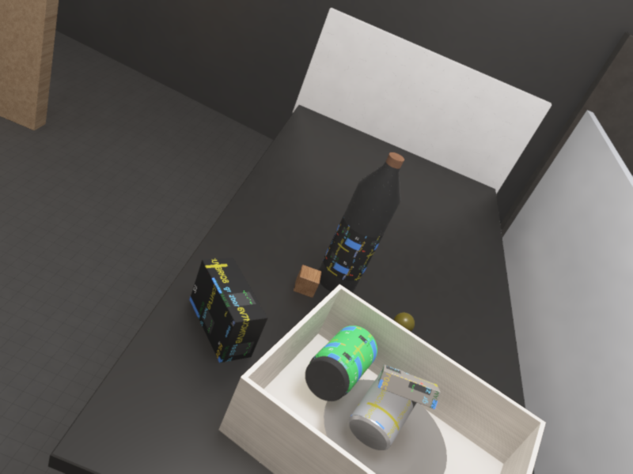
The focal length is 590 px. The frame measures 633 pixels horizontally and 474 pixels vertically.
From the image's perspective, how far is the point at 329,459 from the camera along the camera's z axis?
770 mm

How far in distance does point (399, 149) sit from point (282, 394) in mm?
1175

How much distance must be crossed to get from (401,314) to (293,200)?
0.435m

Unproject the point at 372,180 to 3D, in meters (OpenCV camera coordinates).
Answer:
(0.104, -0.105, 1.093)

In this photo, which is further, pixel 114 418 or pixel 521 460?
pixel 521 460

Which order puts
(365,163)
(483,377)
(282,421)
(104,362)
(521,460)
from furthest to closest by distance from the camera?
(104,362) > (365,163) > (483,377) > (521,460) > (282,421)

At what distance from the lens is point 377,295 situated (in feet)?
4.130

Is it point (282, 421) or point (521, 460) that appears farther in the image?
point (521, 460)

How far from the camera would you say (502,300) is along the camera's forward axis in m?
1.419

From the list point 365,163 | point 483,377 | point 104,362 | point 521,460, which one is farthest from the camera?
point 104,362

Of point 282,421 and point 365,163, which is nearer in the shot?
point 282,421

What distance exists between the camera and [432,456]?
93.9cm

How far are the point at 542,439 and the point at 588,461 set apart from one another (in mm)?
186

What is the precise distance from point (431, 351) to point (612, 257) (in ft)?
1.868

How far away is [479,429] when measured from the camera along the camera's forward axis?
996 mm

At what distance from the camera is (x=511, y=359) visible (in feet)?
4.086

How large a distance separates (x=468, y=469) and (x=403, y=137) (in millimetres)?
1201

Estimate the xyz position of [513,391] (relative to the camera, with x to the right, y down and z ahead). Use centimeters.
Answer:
(39.0, 30.6, 116.4)

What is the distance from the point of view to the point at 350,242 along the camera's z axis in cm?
114.5

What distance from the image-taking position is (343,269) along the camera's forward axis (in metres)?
1.179

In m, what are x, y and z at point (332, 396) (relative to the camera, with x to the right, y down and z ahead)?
(0.025, 0.248, 0.917)

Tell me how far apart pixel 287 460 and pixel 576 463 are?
2.042 feet

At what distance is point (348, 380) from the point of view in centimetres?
90.8
